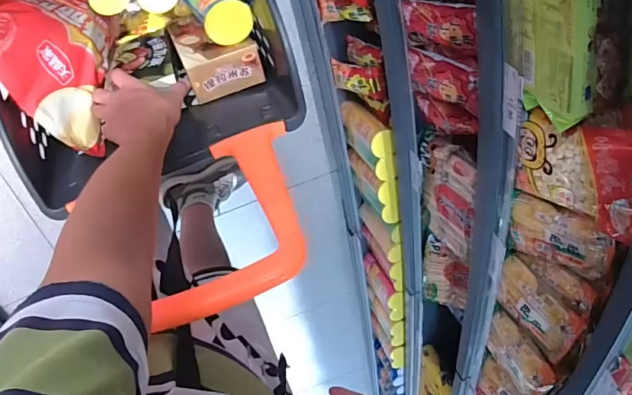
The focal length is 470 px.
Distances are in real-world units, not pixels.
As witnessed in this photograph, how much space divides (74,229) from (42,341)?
0.419ft

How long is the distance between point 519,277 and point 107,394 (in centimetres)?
70.2

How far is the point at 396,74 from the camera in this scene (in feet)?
2.93

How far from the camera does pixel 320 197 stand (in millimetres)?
1585

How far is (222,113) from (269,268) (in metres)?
0.29

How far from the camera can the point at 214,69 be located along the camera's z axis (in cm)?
64.9

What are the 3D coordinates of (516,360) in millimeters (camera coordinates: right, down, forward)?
(386, 292, 790)

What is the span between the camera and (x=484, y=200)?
28.72 inches

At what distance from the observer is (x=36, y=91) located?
552 mm

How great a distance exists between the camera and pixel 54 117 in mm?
572

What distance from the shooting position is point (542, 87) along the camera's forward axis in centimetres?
50.9

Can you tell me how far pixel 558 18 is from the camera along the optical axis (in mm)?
427

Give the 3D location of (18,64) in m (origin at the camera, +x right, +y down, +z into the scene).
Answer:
(-0.385, -0.194, 0.517)

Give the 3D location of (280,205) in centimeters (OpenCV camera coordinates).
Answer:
(-3.9, 0.9, 51.5)

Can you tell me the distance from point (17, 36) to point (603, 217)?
0.82 metres

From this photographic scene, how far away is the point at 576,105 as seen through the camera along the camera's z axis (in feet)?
1.55
